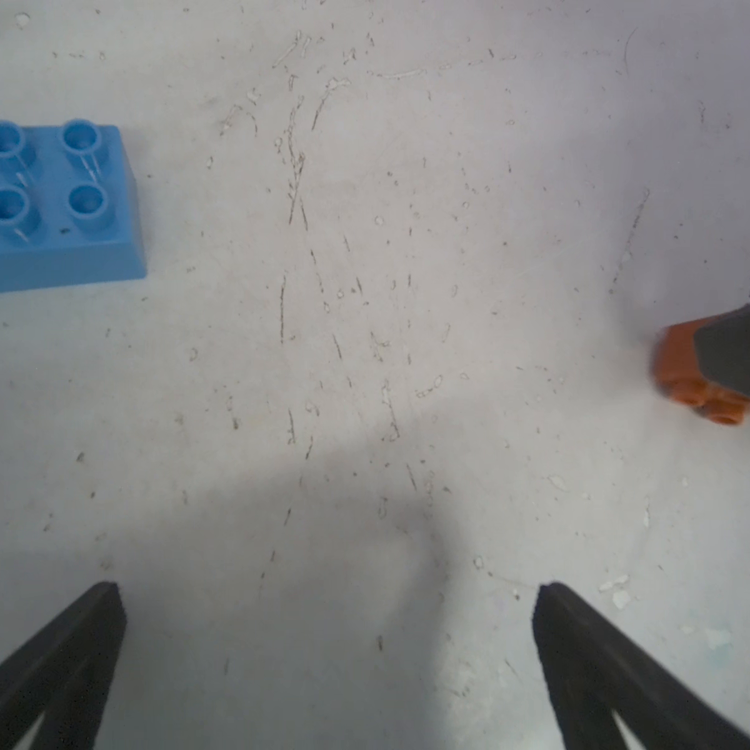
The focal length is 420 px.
Move the end effector until it points at the long light-blue studded plastic brick seen at 12,204 — how far in each direction, sideways and vertical in millimeters? Roughly is fine.
73 millimetres to the left, 76 millimetres up
What's the depth to the long light-blue studded plastic brick seen at 12,204 in millimeters? Roughly is fine.
96 millimetres
